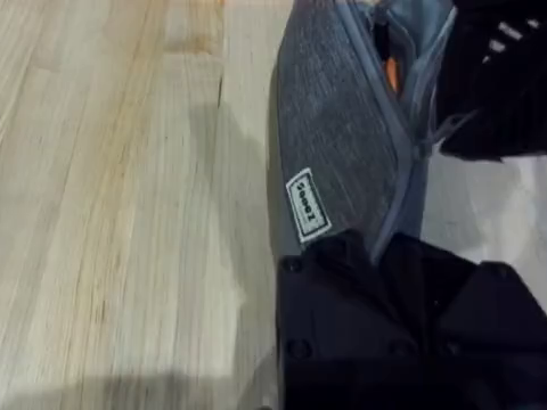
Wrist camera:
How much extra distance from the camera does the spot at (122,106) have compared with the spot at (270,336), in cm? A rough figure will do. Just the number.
6
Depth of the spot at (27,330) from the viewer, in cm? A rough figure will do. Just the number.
22
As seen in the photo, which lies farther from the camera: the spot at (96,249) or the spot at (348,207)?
spot at (96,249)
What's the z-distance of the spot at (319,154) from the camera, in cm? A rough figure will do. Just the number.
21
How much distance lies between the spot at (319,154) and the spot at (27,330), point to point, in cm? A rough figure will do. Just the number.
18
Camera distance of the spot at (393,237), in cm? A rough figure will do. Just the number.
19
